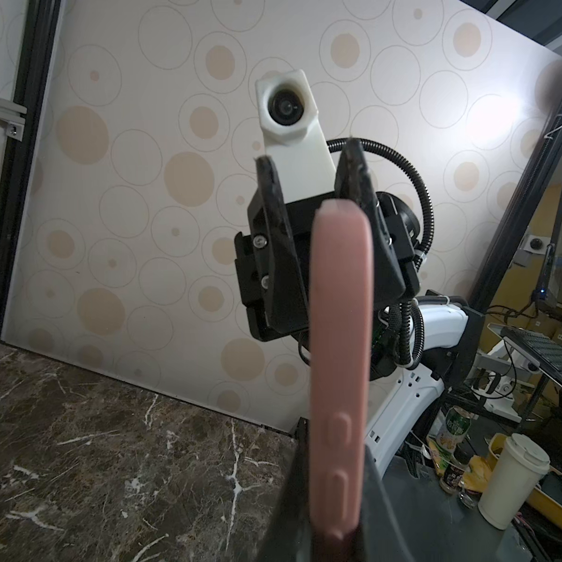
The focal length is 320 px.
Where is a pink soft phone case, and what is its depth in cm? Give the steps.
Position in the image: (340, 295)
Endpoints: (311, 369), (368, 371)
Apparent span = √((368 - 311)² + (371 - 369)²) = 57 px
True span ≈ 1.1 cm
Depth = focal length · true span / apparent span = 320 · 1.1 / 57 = 6.2 cm
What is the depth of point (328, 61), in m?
0.638
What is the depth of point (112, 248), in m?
0.695
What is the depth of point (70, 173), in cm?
66.0
